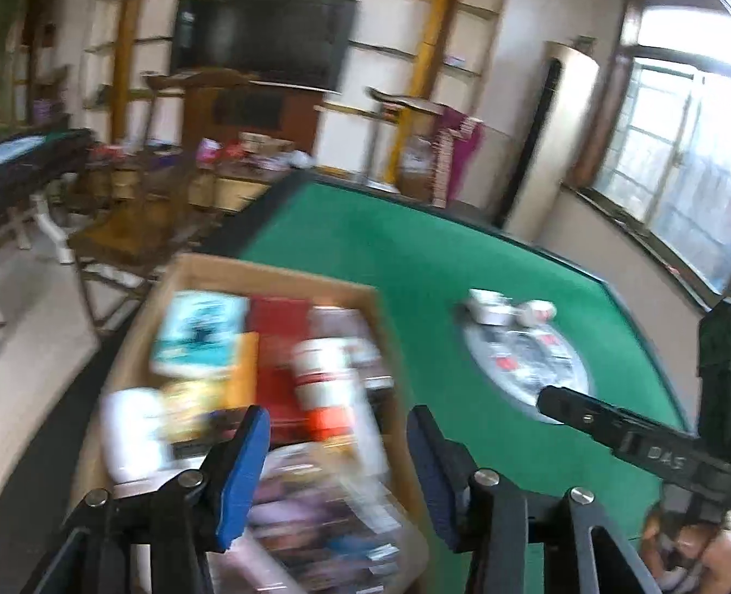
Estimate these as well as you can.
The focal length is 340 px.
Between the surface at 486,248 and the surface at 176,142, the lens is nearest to the surface at 486,248.
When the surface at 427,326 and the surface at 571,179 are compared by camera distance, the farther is the surface at 571,179.
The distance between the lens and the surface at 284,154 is 2.0 metres.
